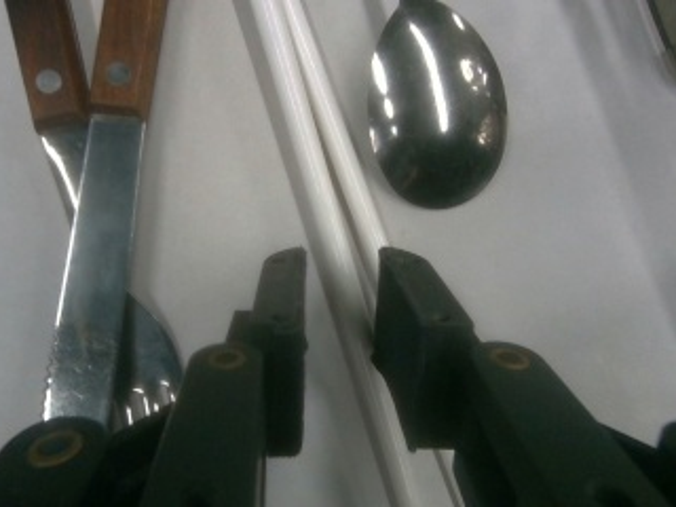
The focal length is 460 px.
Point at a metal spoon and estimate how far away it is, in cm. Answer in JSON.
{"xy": [436, 104], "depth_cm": 11.6}
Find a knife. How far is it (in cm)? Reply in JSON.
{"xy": [91, 263], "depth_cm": 10.7}
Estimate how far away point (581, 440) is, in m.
0.05
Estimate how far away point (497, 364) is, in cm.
6.6
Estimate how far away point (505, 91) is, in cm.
12.9
